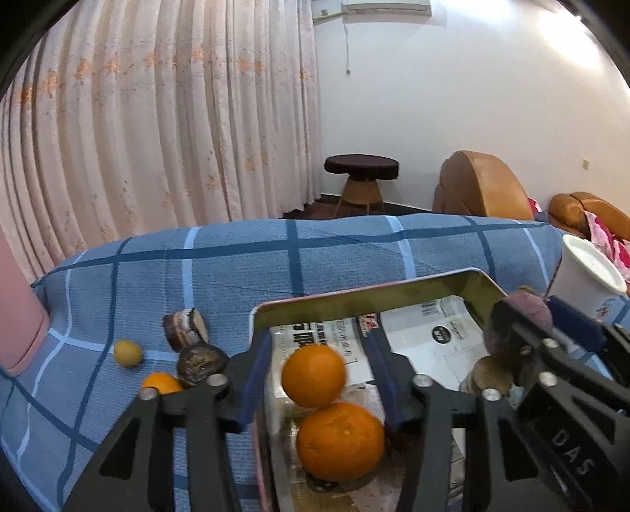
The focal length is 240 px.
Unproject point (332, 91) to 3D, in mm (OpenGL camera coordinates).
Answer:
(148, 1733, -1867)

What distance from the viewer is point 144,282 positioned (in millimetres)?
203

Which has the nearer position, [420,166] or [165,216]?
[165,216]

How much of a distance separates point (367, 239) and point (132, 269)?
0.248 meters

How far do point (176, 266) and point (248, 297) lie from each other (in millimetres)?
82

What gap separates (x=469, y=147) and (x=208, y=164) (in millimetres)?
2146

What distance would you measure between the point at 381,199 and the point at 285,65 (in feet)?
4.667

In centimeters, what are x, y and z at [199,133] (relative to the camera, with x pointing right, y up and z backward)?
(-58.2, 68.2, -95.8)

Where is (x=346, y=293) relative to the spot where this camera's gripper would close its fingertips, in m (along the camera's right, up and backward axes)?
(0.021, 0.019, -0.041)

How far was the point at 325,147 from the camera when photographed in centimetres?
224.1

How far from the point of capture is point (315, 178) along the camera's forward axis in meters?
2.291

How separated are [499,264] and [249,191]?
1.511 meters

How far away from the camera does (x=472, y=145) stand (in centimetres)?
167.7

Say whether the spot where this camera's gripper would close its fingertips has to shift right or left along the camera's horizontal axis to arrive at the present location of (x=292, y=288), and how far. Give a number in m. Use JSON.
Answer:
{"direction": "left", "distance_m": 0.021}

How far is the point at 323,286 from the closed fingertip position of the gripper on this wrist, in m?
0.083

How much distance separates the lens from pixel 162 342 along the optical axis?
0.183 metres

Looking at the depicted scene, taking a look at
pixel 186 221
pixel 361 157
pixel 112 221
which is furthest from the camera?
pixel 361 157

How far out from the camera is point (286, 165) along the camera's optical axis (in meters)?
1.832

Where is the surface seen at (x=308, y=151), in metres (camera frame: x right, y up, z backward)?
(-0.083, 1.099, -2.025)

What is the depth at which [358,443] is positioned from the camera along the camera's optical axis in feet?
0.302

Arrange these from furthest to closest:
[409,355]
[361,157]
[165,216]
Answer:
[361,157]
[165,216]
[409,355]

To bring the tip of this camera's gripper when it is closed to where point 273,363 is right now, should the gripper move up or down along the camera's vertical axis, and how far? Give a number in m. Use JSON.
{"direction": "down", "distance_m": 0.032}

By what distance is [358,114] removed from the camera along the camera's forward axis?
76.32 inches

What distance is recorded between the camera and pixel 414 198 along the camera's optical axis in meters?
2.238

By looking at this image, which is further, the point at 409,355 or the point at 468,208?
the point at 468,208

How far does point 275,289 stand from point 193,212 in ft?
3.831

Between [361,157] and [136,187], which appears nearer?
[136,187]
